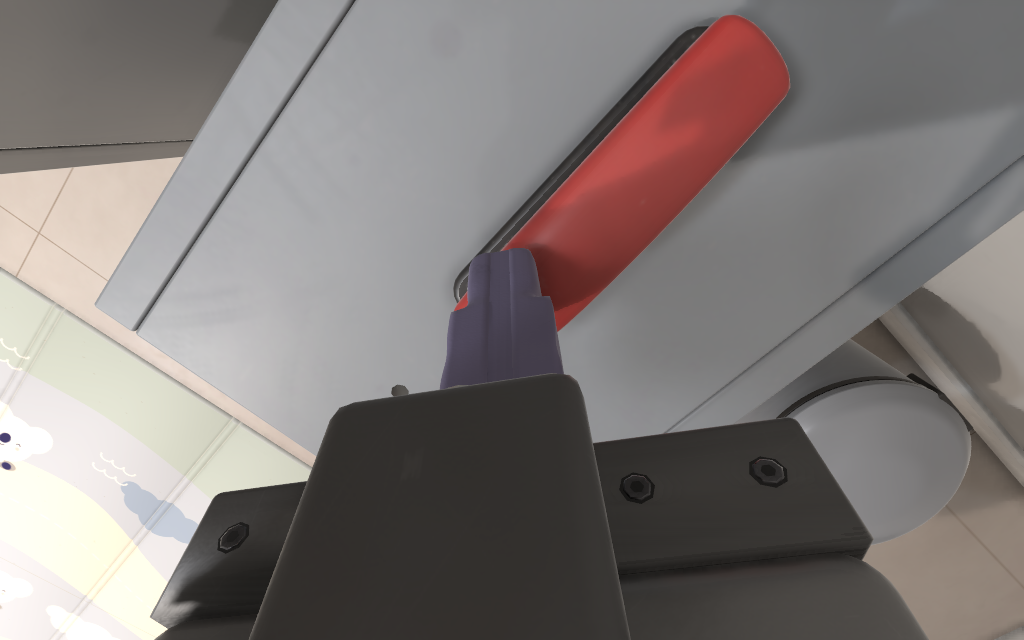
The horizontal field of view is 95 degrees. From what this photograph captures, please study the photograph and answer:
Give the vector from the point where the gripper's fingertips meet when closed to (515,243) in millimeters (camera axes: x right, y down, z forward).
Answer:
(2, -15, 2)

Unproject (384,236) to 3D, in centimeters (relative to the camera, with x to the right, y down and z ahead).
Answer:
(-5.8, -3.8, 21.3)

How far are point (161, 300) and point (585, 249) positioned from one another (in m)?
0.21

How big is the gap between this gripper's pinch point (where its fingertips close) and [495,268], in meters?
0.02

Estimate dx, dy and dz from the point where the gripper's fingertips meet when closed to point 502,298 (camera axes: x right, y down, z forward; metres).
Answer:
(-0.001, 0.005, -0.030)

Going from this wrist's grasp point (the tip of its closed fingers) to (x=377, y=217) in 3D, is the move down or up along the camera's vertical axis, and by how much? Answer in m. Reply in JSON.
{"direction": "up", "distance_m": 0.034}

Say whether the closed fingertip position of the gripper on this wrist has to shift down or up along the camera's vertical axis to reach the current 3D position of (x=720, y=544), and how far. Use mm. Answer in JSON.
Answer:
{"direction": "down", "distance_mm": 39}

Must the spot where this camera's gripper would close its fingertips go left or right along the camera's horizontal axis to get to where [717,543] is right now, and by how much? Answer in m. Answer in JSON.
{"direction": "right", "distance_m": 0.027}

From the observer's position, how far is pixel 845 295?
0.22m

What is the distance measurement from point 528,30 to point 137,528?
4.723ft

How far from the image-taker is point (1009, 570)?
3.636ft

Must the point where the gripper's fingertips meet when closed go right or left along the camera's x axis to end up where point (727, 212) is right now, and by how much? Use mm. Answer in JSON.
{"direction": "right", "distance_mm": 95}

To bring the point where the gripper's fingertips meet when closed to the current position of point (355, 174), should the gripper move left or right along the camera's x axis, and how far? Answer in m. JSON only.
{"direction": "left", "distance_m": 0.066}

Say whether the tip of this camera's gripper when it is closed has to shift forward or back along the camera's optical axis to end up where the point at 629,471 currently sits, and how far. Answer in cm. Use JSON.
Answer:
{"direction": "back", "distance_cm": 8.9}

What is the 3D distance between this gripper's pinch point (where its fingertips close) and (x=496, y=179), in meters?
0.07

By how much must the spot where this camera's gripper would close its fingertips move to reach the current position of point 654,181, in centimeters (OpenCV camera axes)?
(4.7, -3.3, -0.8)

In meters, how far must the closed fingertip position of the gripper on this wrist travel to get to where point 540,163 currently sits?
0.07

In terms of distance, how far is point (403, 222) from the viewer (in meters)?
0.21

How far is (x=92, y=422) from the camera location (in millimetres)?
1010

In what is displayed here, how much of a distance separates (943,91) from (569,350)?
0.18 meters
